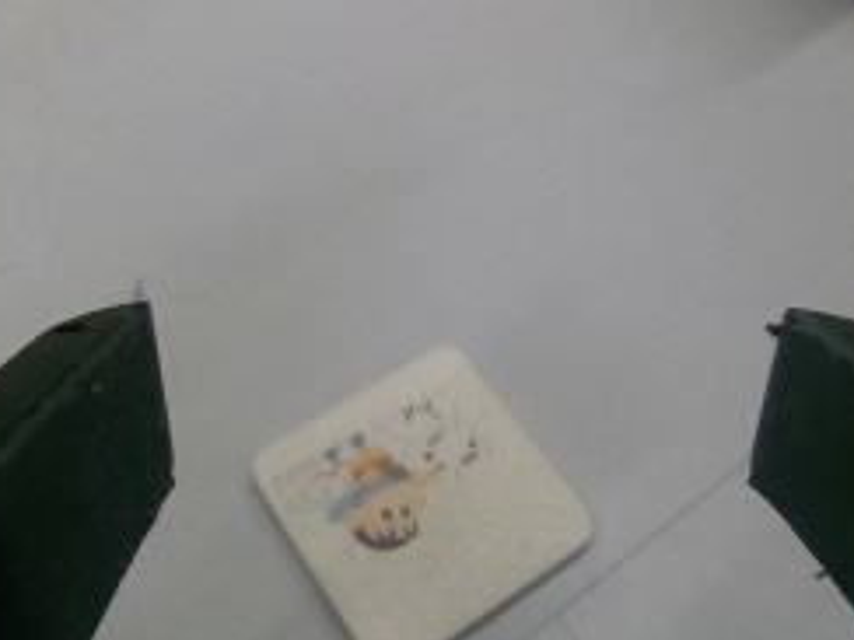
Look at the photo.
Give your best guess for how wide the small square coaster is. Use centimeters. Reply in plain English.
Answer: The span of the small square coaster from edge to edge is 5.6 cm.
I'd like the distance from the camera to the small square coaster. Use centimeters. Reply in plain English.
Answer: Seen from the camera, the small square coaster lies at a depth of 16.3 cm.
